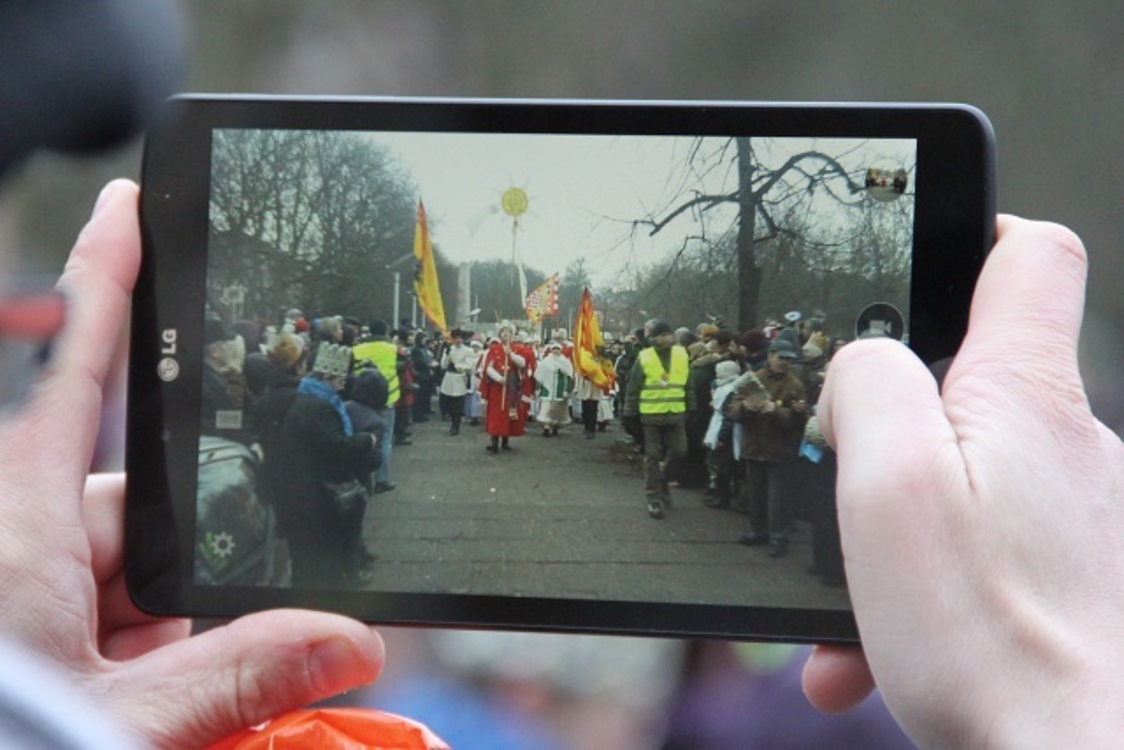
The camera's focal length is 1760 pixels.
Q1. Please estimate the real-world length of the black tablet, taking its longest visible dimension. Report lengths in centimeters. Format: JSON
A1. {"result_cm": 21.3}

